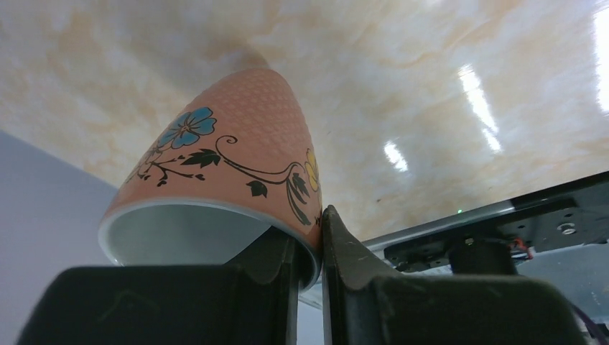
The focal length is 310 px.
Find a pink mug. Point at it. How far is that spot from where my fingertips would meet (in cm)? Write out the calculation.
Where the fingertips would meet: pixel (309, 212), depth ≈ 14.9 cm
Pink mug: pixel (222, 181), depth ≈ 9.1 cm
Forward = object depth - fingertip depth = 9.1 - 14.9 = -5.8 cm
Right of the fingertips ≈ -2.5 cm
Down from the fingertips ≈ -1.7 cm
Total distance = √(forward² + right² + down²) = √((-5.8)² + (-2.5)² + (-1.7)²) = 6.5 cm
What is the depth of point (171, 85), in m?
0.20
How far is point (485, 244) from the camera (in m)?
0.33
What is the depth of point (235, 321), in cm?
3.6
